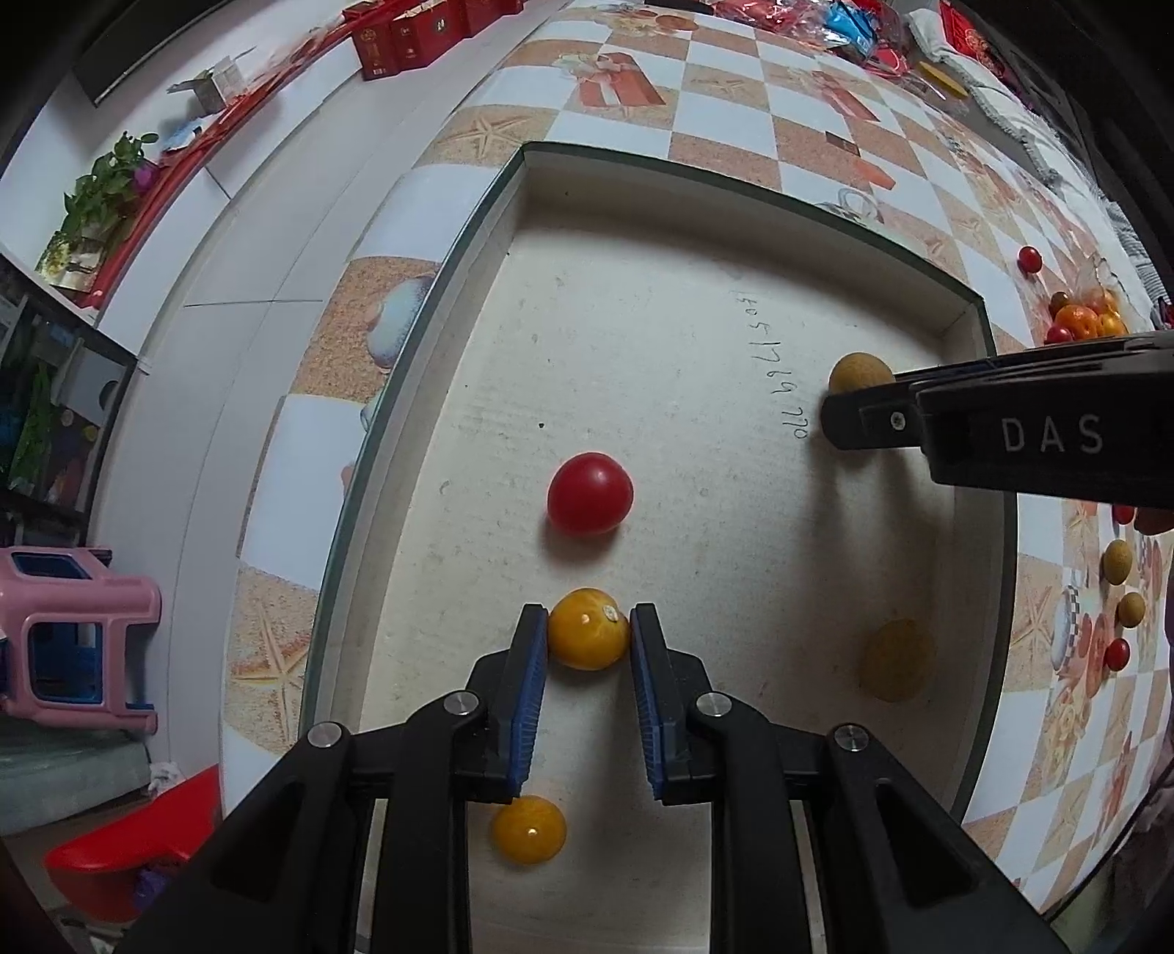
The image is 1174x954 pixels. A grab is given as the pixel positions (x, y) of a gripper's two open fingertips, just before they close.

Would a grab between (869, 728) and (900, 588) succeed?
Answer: Yes

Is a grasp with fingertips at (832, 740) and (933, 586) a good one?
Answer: Yes

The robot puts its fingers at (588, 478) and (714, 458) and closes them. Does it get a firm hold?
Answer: No

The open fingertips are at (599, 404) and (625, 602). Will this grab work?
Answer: No

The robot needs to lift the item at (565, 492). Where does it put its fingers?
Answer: [[514, 494], [663, 511]]

